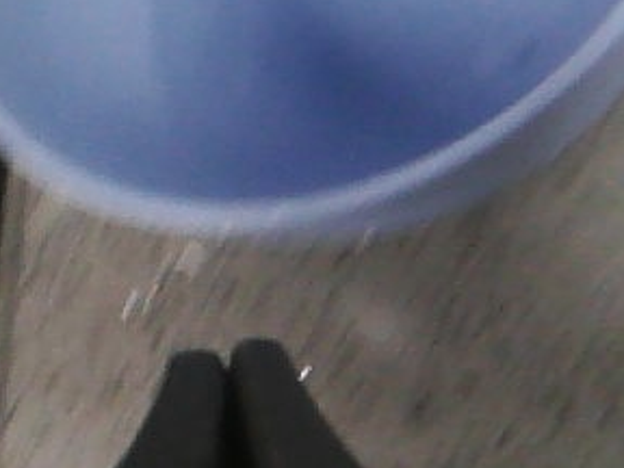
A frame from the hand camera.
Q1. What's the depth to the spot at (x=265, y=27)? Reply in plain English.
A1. Looks like 0.237 m.

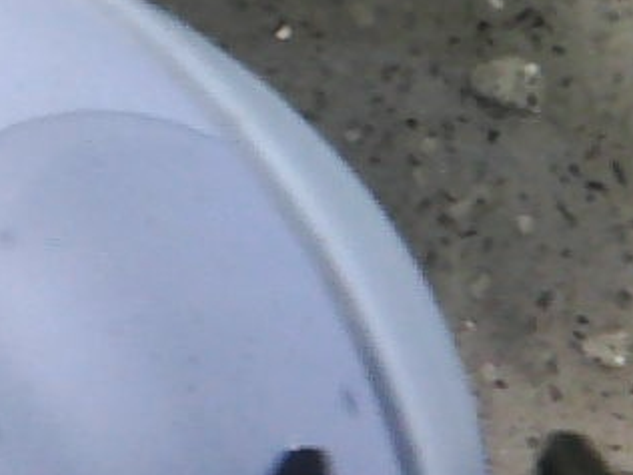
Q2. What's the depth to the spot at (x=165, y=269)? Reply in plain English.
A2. Looks like 0.160 m.

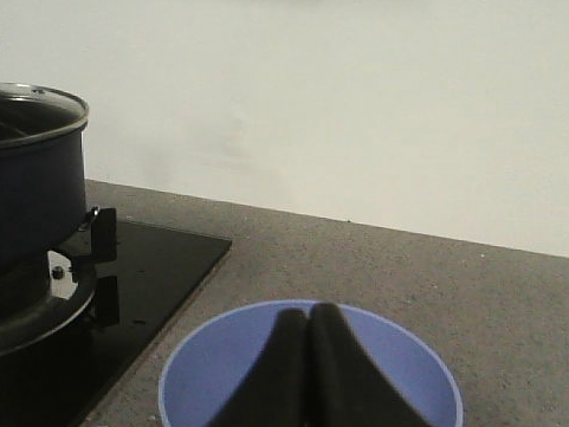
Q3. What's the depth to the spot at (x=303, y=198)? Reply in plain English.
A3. Looks like 0.667 m.

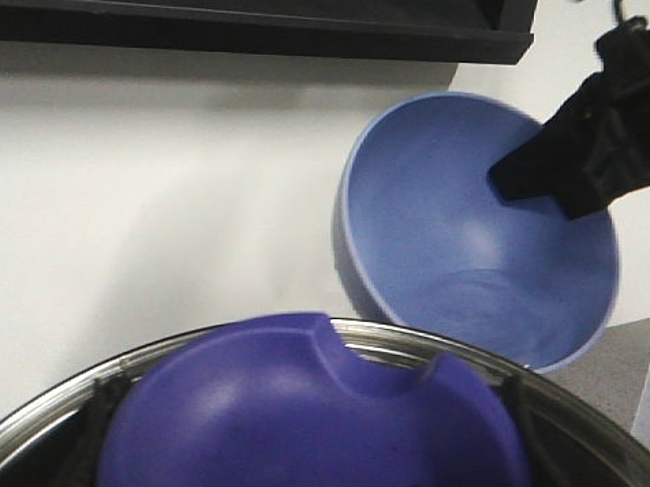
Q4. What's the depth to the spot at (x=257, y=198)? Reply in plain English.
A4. Looks like 0.509 m.

